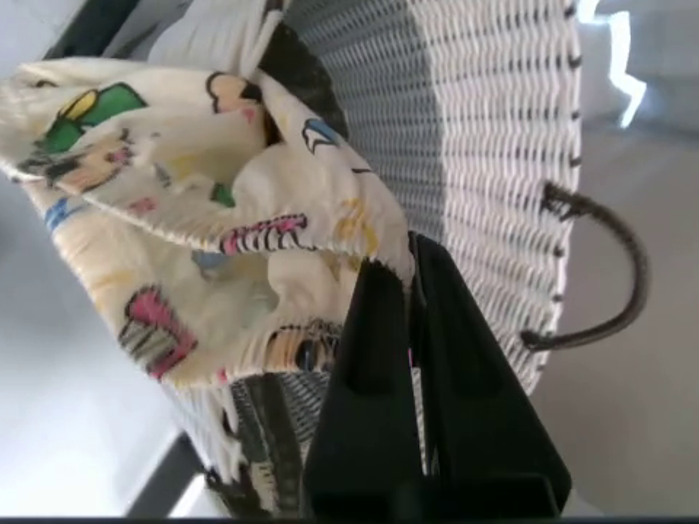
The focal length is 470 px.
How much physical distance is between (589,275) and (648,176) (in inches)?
10.34

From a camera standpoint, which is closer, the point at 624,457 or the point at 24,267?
the point at 24,267

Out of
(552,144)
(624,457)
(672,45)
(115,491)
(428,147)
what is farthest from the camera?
(672,45)

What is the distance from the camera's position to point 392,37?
42.8 cm

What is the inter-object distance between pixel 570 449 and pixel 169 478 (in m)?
0.74

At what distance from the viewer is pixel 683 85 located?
107.7 cm

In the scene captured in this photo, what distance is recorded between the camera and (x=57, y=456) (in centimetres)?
64.3

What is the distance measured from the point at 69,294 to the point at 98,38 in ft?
0.99

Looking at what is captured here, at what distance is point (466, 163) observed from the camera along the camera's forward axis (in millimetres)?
437

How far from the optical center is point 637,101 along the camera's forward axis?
3.702 feet

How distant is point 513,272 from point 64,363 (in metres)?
0.56

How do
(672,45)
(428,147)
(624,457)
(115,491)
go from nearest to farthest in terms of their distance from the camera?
(428,147), (115,491), (624,457), (672,45)

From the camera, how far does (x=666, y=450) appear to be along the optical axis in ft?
2.74

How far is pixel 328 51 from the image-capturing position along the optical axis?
1.631 ft

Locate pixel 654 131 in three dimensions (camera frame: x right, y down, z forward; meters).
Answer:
(0.708, -0.303, 1.063)

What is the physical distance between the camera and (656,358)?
2.926ft

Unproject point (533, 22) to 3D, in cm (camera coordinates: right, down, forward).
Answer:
(12.9, -16.8, 32.5)

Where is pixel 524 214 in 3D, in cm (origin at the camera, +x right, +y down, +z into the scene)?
(15.1, -4.1, 40.0)

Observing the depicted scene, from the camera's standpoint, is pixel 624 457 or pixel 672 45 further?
pixel 672 45

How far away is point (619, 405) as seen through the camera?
0.90 metres

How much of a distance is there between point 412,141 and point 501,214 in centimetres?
12.3

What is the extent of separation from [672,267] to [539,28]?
0.82m

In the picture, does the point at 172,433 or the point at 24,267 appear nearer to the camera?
the point at 24,267
